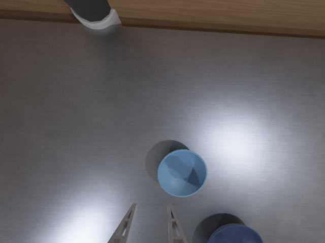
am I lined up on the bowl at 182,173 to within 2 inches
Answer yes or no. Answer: no
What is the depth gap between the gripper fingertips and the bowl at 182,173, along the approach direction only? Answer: Around 21.5 centimeters to go.
